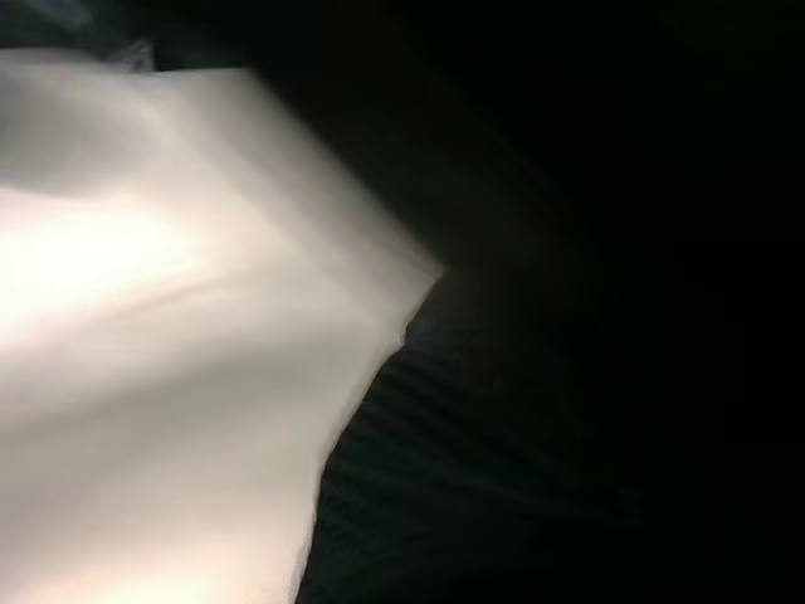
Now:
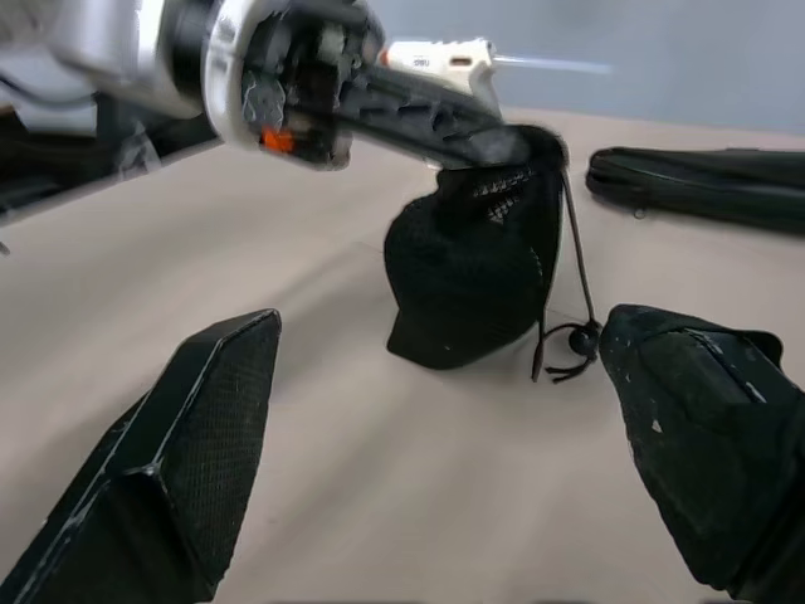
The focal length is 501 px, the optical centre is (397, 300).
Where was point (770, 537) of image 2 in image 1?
on the gripper
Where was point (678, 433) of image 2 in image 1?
on the gripper
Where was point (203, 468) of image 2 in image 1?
on the gripper
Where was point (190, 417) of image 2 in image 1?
on the gripper
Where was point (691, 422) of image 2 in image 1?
on the gripper
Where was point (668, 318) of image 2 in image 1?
on the gripper
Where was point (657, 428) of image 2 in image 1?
on the gripper
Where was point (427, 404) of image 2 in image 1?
out of view
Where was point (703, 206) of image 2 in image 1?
out of view
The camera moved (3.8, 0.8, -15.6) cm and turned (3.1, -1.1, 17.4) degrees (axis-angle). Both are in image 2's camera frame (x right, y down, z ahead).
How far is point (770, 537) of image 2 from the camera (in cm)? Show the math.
In image 1: it moves with the camera, so can't triangulate
Estimated depth ≈ 5.9 cm
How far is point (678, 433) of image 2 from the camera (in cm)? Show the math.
In image 1: it moves with the camera, so can't triangulate
Estimated depth ≈ 7.2 cm
